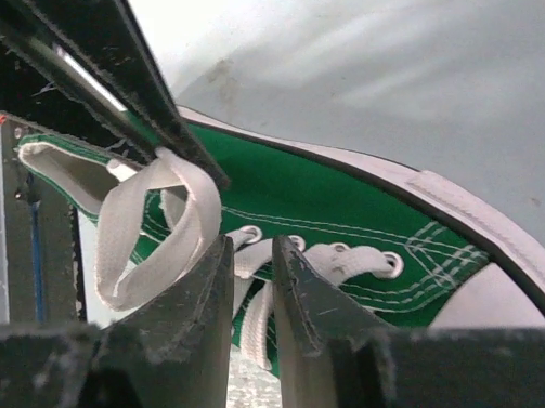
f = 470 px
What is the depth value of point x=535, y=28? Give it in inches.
6.0 in
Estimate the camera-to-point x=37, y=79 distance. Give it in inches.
4.0 in
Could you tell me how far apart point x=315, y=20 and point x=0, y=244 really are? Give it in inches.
14.5 in
